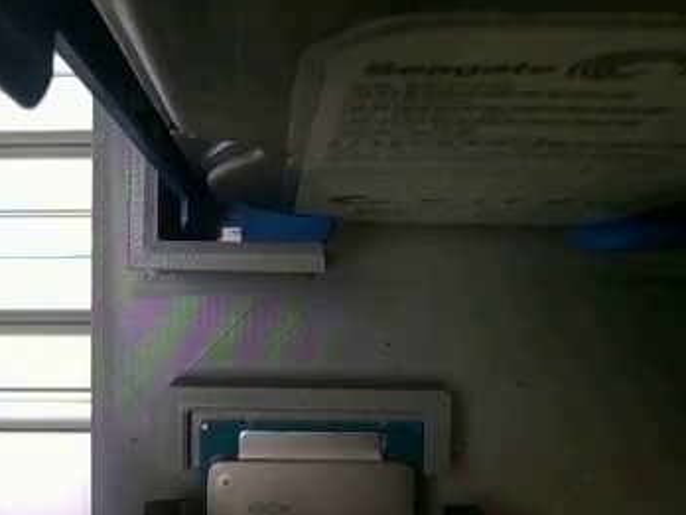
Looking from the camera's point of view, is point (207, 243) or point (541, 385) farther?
point (541, 385)

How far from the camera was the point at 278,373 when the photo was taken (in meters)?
0.165

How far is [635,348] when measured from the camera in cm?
17.2

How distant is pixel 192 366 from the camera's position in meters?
0.163

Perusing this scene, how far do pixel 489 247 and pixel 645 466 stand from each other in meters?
0.058

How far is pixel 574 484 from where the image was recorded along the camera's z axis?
6.72 inches

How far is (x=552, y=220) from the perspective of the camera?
158 mm

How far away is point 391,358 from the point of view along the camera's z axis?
167 millimetres

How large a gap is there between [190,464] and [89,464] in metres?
0.029

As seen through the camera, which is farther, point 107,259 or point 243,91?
point 107,259

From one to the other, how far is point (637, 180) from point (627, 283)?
0.067m

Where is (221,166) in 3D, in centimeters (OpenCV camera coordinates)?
(-1.5, -1.1, 9.7)

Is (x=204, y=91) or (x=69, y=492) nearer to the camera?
(x=204, y=91)

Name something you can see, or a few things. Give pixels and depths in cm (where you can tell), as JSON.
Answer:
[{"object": "grey holder", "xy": [312, 401], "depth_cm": 15.7}, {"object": "upright silver hard drive", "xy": [564, 119]}]

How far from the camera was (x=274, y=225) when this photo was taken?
0.159 metres

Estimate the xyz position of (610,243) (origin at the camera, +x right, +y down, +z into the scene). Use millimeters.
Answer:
(54, -3, 167)

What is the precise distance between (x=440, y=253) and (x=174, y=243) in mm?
65

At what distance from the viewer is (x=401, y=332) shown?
168 millimetres
